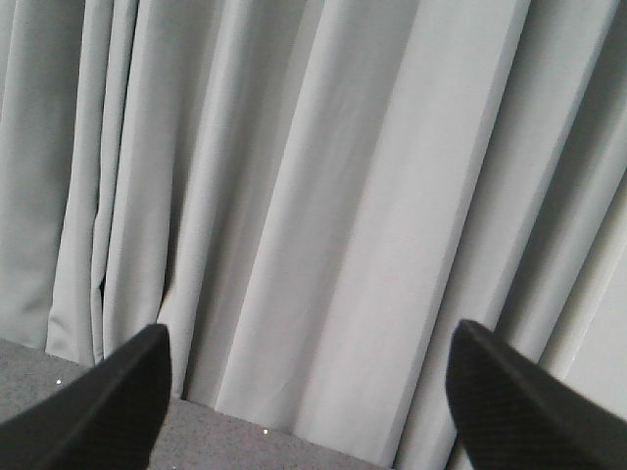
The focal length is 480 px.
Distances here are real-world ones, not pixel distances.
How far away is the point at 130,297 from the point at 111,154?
18.5 cm

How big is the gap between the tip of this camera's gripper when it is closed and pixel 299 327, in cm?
51.0

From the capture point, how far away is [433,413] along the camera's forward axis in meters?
0.615

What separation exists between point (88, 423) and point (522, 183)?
0.542 metres

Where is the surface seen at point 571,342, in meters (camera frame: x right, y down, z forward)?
(0.302, 0.140, 0.574)

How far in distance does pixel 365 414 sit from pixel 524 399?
0.585m

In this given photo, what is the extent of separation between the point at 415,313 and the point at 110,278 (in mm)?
382

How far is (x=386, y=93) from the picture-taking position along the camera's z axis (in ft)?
1.846

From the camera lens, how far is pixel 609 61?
0.522 meters

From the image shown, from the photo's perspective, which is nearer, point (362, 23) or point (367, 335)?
point (362, 23)

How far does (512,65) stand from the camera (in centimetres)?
52.8

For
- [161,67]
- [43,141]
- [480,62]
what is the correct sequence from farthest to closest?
[43,141]
[161,67]
[480,62]

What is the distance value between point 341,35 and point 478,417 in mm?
486

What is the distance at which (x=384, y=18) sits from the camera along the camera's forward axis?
533 mm

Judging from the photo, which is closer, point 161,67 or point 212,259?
point 161,67

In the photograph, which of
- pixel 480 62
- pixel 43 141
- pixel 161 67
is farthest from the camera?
pixel 43 141

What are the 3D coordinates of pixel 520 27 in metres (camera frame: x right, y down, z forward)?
(0.212, -0.205, 0.503)

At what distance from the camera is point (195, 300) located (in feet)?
2.007

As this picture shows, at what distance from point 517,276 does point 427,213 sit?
144 millimetres

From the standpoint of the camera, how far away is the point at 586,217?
0.541m

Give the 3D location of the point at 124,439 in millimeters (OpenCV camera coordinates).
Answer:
(-35, 39, 88)

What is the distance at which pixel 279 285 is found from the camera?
1.949 ft

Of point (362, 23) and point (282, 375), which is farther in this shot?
point (282, 375)

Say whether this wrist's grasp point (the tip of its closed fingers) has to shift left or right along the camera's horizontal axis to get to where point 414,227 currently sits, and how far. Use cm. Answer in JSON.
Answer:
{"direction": "right", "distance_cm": 11.4}

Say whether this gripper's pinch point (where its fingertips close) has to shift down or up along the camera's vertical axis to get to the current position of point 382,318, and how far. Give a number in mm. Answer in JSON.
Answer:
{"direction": "down", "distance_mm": 86}

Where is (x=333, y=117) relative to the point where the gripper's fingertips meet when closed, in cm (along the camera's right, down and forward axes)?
(1.8, -15.4, 43.3)

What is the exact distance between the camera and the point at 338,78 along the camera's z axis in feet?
1.761
